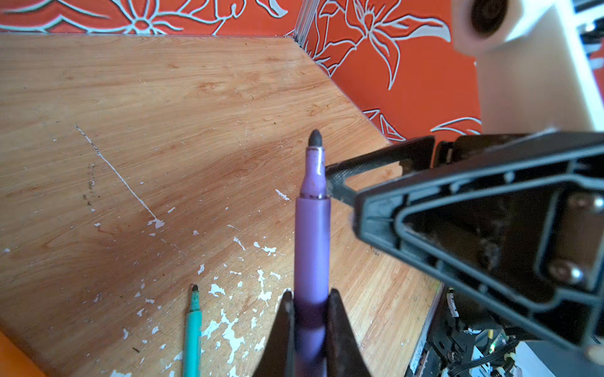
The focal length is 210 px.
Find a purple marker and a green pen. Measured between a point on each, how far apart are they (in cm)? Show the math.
Purple marker: at (313, 203), depth ≈ 8.3 cm
Green pen: at (192, 360), depth ≈ 20.6 cm
Offset across the image ≈ 19.3 cm
Depth offset = 20.6 − 8.3 = 12.3 cm
Distance = √(offset across the image² + depth offset²) = √(19.3² + 12.3²) = 22.9 cm
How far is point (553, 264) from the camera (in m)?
0.072
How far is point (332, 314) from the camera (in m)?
0.076
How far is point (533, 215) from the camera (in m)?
0.074
